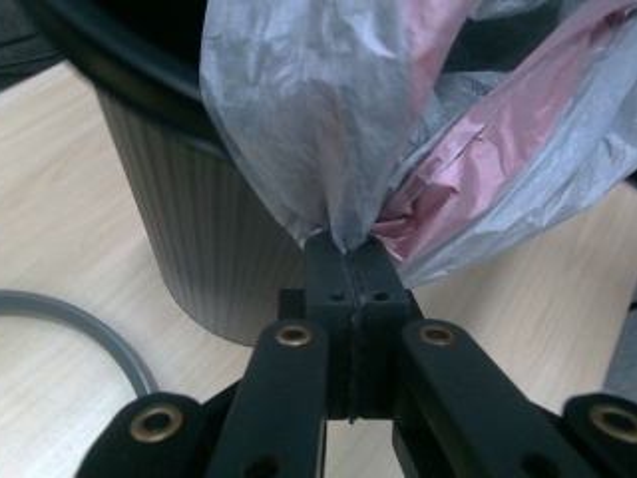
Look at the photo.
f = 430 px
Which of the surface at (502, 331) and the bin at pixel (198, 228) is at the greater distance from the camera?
surface at (502, 331)
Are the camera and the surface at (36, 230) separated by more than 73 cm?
No
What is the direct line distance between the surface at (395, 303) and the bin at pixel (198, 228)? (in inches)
5.1
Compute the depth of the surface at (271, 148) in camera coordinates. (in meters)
0.096
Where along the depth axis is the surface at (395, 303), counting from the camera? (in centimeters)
8.0
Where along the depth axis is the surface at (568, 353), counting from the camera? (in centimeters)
41.1
